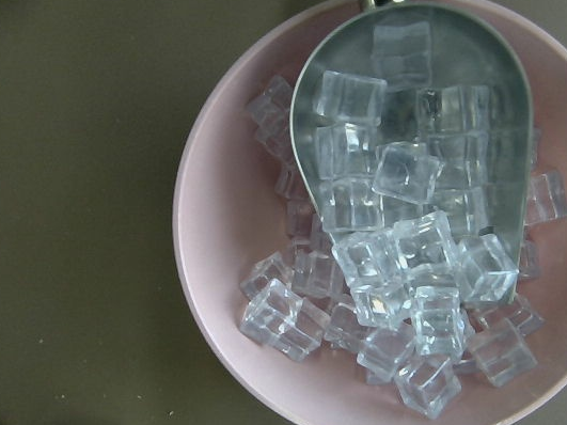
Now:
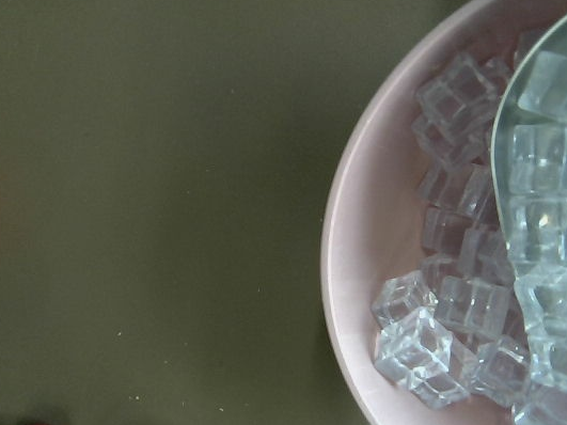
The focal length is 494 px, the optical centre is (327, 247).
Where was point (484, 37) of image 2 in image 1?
[289, 63]
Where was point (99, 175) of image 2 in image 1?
[9, 202]
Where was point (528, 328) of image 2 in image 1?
[349, 283]
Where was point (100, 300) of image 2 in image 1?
[20, 313]
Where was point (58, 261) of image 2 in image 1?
out of view
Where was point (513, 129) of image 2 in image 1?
[316, 131]
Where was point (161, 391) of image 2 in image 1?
[83, 387]
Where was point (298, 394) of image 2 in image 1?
[204, 374]
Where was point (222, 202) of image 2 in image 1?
[120, 215]
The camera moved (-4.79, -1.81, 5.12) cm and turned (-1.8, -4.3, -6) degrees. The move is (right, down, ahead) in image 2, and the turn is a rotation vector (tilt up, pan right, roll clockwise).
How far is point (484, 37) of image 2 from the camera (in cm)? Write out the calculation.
Match in image 1: (289, 63)
Lens distortion: small
Corrected for the turn = (289, 63) rotated by (1.8, 4.3, 6) degrees = (346, 44)
Parallax in x = 346 − 484 = -138 px
Pixels from centre = 346 − 327 = 19 px
Depth = (focal length × move right − pixels from centre × move ahead) / parallax = (494 × (-4.79) − 19 × 5.12) / (-138) = (-2366.26 − 97.28) / (-138) = -2463.54 / (-138) = 17.9 cm
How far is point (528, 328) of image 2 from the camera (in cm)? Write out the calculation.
Match in image 1: (349, 283)
Lens distortion: small
Corrected for the turn = (349, 283) rotated by (1.8, 4.3, 6) degrees = (383, 272)
Parallax in x = 383 − 528 = -145 px
Pixels from centre = 383 − 327 = 56 px
Depth = (focal length × move right − pixels from centre × move ahead) / parallax = (494 × (-4.79) − 56 × 5.12) / (-145) = (-2366.26 − 286.72) / (-145) = -2652.98 / (-145) = 18.3 cm
